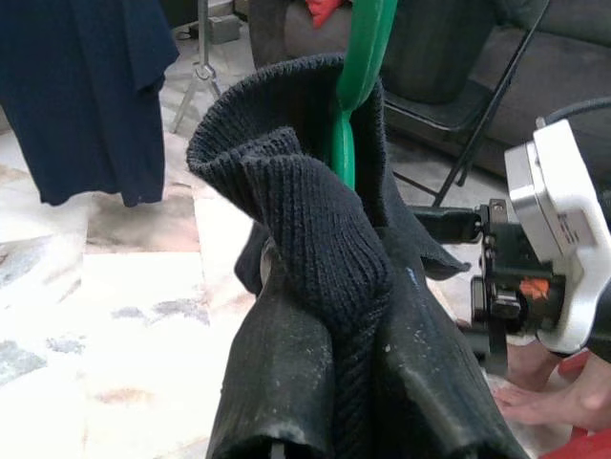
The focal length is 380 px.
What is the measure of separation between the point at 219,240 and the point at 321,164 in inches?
40.35

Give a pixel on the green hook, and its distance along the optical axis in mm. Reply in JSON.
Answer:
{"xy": [363, 57], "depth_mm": 74}

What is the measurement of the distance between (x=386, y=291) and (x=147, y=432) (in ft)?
2.760

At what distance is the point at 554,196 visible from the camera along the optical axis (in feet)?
0.436

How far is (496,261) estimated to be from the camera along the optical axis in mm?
182

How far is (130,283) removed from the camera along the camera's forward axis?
0.942 metres

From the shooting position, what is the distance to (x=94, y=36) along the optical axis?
0.715m

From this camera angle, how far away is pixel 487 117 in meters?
0.979

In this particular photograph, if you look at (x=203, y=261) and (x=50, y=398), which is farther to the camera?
(x=203, y=261)

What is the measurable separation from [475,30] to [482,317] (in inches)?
35.62

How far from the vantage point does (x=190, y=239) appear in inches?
41.43

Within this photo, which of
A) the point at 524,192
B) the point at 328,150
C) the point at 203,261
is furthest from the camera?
the point at 203,261

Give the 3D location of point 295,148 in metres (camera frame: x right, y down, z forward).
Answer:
(-0.002, -0.015, 0.072)

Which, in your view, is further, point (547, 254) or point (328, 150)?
point (547, 254)

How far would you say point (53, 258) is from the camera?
96.8 centimetres

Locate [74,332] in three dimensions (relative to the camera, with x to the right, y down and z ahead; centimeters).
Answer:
(-51.2, 22.3, 84.8)

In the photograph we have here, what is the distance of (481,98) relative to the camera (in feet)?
3.376

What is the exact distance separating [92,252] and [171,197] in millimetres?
271
